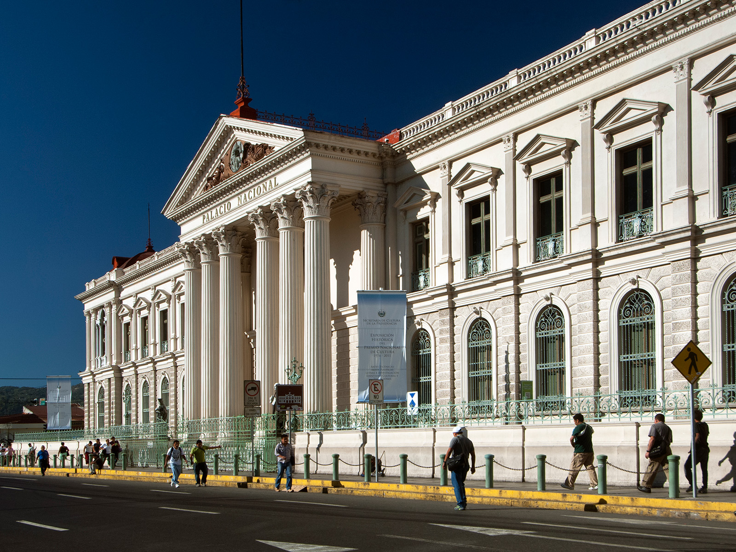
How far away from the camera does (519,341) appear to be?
29.9m

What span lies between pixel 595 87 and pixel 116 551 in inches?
812

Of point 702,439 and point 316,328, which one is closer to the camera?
point 702,439

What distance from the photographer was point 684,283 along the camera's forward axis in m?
24.0

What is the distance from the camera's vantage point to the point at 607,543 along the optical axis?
37.1 ft

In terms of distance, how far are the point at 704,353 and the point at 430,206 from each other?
13714mm

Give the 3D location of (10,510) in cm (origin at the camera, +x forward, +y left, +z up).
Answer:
(2056, 803, -526)

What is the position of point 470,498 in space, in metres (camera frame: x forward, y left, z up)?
(19.57, -2.20, -4.77)

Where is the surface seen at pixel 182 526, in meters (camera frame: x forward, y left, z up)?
(15.06, 3.05, -4.13)

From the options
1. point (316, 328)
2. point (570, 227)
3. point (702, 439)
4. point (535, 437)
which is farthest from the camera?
point (316, 328)

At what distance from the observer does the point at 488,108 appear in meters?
31.5

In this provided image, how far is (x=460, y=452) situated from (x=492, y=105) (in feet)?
55.3

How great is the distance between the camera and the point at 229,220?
4178cm

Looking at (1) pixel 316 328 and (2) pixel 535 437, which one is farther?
(1) pixel 316 328

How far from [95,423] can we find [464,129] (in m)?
46.5

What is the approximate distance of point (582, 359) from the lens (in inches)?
1069

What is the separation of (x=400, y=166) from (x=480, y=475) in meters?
15.3

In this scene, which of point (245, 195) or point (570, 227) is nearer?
point (570, 227)

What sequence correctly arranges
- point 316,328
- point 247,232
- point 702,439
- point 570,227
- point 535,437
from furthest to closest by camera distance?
1. point 247,232
2. point 316,328
3. point 570,227
4. point 535,437
5. point 702,439

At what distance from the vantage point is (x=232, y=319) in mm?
42057

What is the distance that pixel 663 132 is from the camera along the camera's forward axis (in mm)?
25186

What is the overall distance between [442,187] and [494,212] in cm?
320

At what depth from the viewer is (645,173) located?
2600cm
